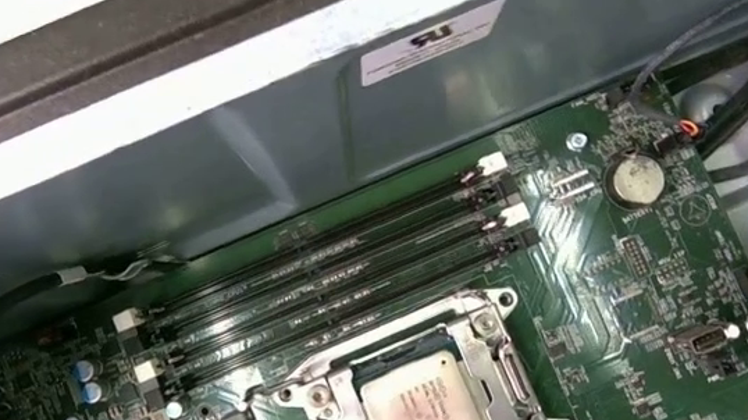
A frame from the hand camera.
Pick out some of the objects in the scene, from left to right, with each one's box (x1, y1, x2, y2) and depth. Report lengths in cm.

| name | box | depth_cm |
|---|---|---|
| cylindrical capacitor | [74, 360, 96, 384] | 20.9 |
| cylindrical capacitor | [82, 381, 103, 405] | 20.8 |
| cylindrical capacitor | [165, 398, 186, 420] | 20.8 |

